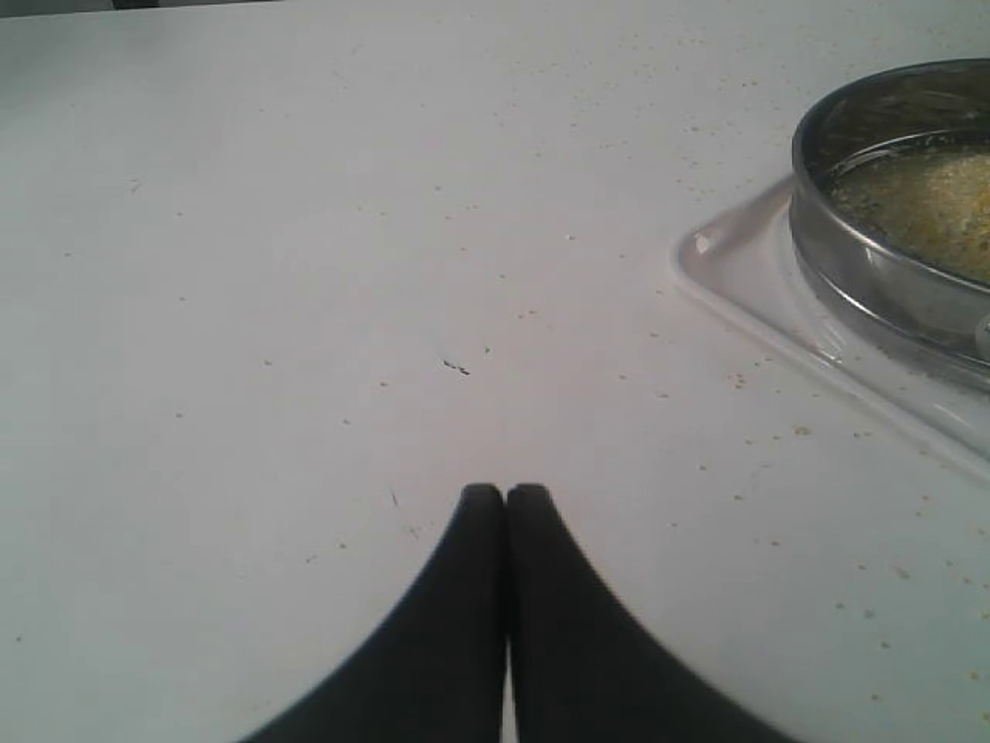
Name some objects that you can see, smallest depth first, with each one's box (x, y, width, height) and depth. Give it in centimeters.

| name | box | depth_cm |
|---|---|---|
| round metal pan | [789, 59, 201, 328] | 29.8 |
| white plastic tray | [673, 178, 317, 302] | 36.4 |

